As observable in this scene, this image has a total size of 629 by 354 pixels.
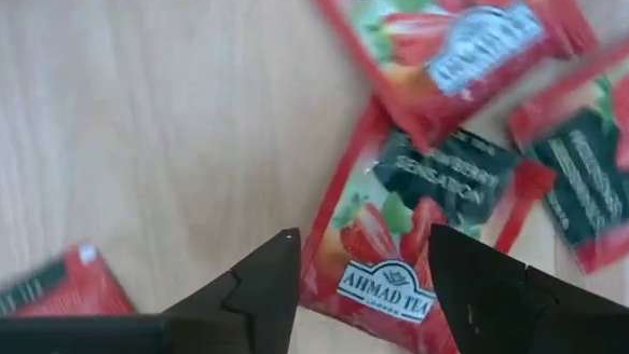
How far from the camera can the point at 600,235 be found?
11.6 centimetres

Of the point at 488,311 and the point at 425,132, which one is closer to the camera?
the point at 488,311

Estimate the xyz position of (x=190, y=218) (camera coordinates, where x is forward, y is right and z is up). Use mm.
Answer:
(121, -42, -14)

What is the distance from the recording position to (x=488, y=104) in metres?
0.110

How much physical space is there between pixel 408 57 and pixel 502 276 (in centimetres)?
7.0

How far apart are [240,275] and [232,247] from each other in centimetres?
5.0

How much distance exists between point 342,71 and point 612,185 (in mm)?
99

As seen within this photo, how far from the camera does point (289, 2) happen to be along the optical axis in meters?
0.110

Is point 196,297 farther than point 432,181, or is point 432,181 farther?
point 432,181

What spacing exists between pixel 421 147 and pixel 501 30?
0.143 feet

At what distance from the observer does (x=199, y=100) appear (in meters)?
0.115

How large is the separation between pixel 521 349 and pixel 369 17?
0.097m

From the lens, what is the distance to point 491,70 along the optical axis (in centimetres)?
10.6

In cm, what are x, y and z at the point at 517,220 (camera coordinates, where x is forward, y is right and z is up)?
(11.7, 7.0, -1.5)

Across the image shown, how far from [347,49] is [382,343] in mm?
104

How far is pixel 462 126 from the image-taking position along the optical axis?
4.49 inches

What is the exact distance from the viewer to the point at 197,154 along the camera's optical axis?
118 mm

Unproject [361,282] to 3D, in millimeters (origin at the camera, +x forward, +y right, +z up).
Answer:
(116, 16, -35)

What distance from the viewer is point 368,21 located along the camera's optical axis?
0.109 m

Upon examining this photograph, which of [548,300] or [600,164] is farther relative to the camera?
[600,164]

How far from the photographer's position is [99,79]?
115mm
